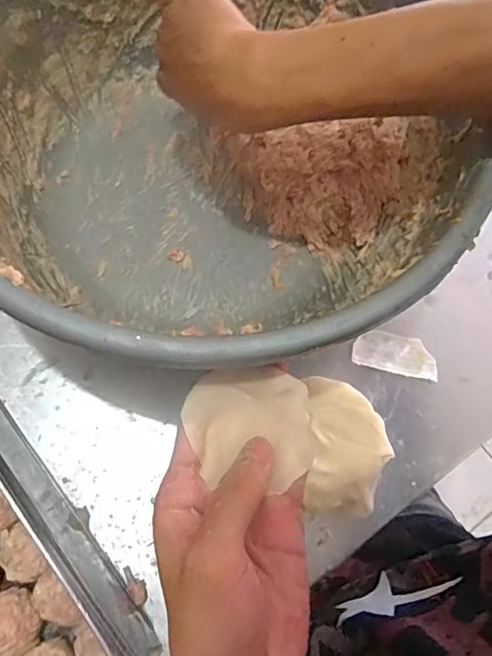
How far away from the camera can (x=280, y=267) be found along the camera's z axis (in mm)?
449

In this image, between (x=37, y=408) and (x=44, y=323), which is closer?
(x=44, y=323)

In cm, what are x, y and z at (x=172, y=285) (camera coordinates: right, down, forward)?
(-6.5, -3.7, 43.5)

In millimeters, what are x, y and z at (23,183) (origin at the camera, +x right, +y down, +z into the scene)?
(-191, -124, 415)

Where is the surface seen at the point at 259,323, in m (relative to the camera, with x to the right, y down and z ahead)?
(0.010, -0.005, 0.426)

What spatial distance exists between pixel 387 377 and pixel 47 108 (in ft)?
1.238

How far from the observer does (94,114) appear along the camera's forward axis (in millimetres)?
467

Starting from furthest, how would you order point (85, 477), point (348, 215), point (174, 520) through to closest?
point (348, 215)
point (85, 477)
point (174, 520)

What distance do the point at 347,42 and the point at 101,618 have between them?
13.67 inches

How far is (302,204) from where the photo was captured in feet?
1.425

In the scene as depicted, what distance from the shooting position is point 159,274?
1.433 feet

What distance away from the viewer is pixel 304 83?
0.966 feet

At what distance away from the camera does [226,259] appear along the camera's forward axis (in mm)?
448

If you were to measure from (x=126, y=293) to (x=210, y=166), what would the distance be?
0.147 meters

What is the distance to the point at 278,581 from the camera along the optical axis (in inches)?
9.71

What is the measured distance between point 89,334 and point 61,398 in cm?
17.6

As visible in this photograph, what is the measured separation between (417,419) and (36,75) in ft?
1.407

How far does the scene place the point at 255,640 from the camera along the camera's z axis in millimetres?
222

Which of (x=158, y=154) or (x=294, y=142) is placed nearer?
(x=294, y=142)

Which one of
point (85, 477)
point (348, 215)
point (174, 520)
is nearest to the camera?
point (174, 520)

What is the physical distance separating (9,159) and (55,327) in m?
0.230

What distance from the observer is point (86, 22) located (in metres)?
0.416

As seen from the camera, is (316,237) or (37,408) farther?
(316,237)
